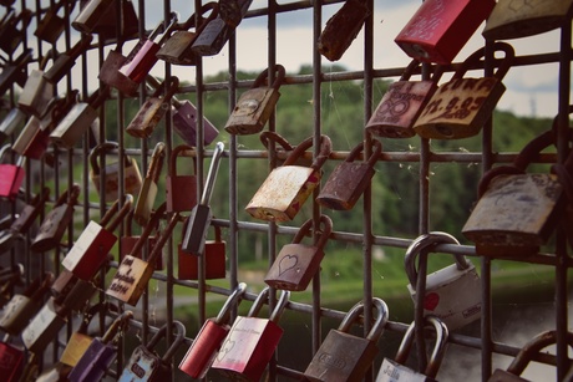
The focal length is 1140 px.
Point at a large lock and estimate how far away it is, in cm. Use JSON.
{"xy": [464, 101], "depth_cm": 66.2}
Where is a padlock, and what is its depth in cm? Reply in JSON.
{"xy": [202, 209], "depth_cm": 84.5}
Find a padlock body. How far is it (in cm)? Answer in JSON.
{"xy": [515, 214], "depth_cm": 62.7}
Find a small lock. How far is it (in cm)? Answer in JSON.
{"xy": [255, 105], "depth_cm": 79.2}
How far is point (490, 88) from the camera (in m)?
0.660
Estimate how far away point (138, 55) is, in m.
0.907
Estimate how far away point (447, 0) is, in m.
0.678
